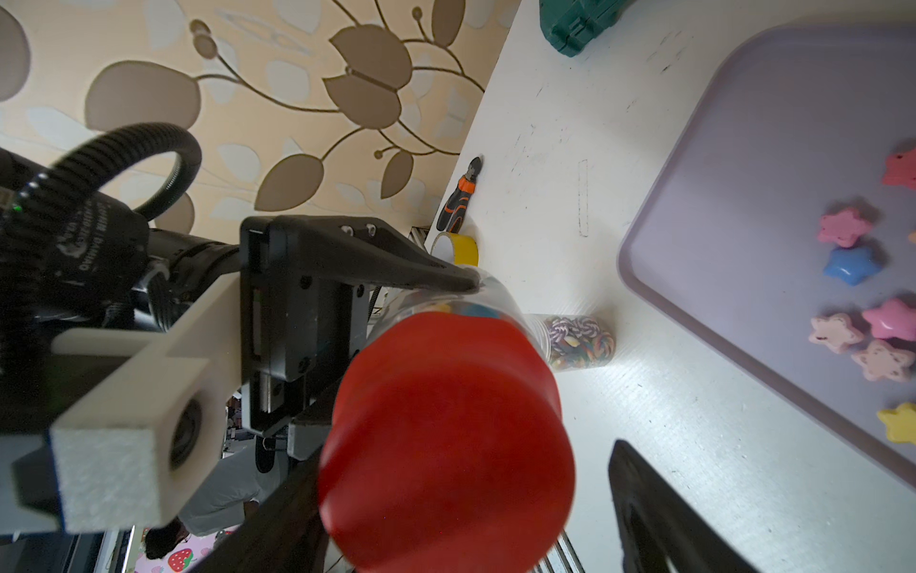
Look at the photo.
1. How much do I need to move up or down, in my own frame, to center the gripper on the lilac tray seen at [806, 110] in cm? Answer in a sentence.
Move 8.7 cm up.
2. How far ahead, along the approach direction, is the lilac tray seen at [806, 110] from the gripper fingers in cm? Tell me briefly.
Approx. 19.4 cm.
3. how far to the red lid seen at [446, 478] from the fingertips
Answer in cm. Tell me briefly.
Roughly 2.2 cm.
4. For the next grasp on the lilac tray seen at [806, 110], shift left or shift right? Tell me briefly.
Hmm, right.
